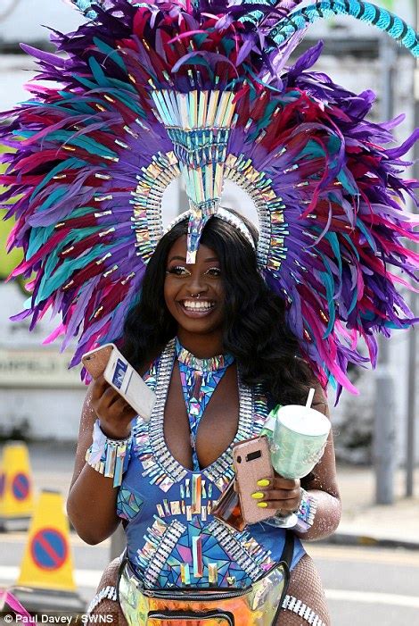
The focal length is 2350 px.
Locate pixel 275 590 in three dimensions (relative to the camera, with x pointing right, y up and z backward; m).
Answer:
(0.16, -0.68, -5.81)

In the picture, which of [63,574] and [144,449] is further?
[63,574]

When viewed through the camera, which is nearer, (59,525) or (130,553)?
(130,553)

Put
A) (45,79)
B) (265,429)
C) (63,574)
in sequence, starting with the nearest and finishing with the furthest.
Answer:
(265,429) < (45,79) < (63,574)

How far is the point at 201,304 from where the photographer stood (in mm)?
6078

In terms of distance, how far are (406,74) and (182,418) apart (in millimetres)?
24059

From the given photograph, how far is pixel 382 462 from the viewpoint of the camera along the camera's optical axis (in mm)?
23344

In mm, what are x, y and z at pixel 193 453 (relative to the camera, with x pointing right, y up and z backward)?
(-39, -354, -5941)

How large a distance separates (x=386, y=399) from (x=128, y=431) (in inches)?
710

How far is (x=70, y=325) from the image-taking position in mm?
6836

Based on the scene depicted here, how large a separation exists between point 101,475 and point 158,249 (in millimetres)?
763

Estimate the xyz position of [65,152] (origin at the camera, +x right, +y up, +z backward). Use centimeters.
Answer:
(-40, 45, -659)

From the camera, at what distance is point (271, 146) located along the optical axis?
6.29 metres

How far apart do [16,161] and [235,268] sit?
913mm

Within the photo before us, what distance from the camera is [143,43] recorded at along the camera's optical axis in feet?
20.3

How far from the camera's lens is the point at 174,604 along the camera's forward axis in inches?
224

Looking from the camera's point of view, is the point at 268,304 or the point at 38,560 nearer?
the point at 268,304

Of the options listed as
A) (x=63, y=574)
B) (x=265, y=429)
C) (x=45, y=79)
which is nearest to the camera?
(x=265, y=429)

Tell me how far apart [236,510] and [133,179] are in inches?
52.8

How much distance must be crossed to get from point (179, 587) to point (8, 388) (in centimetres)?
2705

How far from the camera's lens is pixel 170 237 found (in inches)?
247

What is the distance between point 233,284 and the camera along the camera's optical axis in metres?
6.07

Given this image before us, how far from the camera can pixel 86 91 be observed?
648 cm
